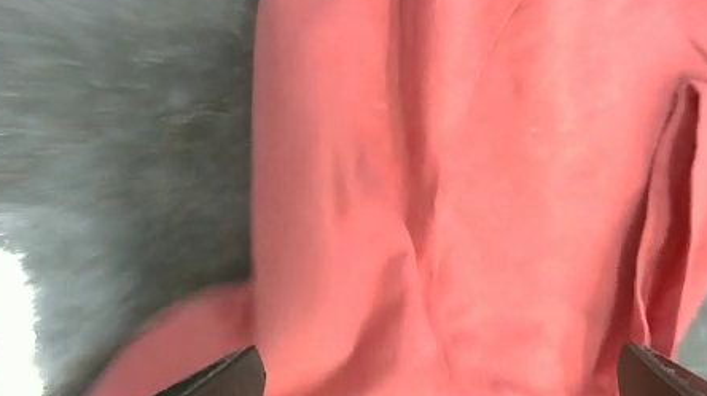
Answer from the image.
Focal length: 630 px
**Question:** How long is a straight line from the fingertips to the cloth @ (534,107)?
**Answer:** 0.140 m

